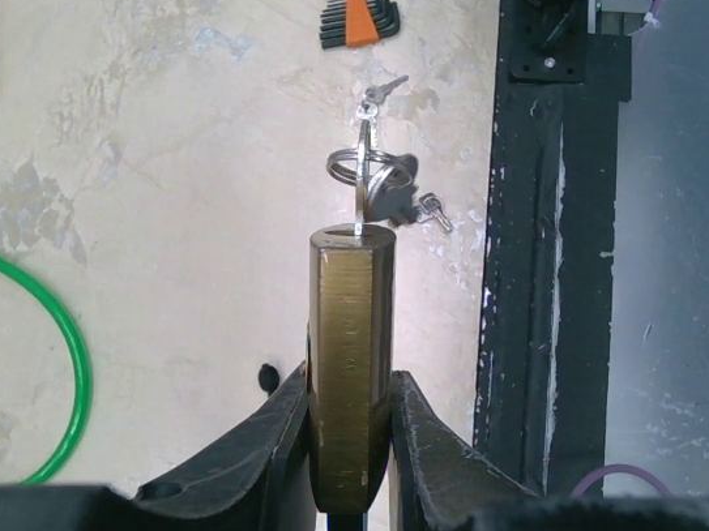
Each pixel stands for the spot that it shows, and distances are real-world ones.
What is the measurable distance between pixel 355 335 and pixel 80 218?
1.682 feet

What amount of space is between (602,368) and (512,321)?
0.086 meters

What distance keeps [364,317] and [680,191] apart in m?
0.495

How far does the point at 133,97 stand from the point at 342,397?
535 millimetres

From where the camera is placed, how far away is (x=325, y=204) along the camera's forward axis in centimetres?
51.9

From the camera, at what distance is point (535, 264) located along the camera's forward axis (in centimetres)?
48.9

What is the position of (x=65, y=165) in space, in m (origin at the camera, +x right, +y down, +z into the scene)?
(-0.272, -0.094, 0.547)

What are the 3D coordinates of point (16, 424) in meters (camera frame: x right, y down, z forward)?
(-0.299, 0.141, 0.505)

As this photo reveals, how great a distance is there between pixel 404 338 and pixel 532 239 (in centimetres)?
14.4

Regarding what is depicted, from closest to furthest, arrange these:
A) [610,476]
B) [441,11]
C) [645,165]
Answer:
[610,476], [645,165], [441,11]

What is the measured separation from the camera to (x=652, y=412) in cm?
45.5

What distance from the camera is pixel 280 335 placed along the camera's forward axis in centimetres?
50.1

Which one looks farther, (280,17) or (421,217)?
(280,17)

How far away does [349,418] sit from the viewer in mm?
98

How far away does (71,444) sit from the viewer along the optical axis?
1.612 ft

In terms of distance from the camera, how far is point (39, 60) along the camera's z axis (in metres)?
0.570

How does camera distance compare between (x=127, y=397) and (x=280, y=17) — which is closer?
(x=127, y=397)

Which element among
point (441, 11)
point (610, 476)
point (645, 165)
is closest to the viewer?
point (610, 476)

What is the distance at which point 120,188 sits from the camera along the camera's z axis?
1.767ft

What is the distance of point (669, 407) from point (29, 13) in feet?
2.317

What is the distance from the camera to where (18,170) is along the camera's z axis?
550 millimetres

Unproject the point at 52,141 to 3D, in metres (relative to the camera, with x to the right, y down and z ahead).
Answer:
(-0.286, -0.118, 0.553)
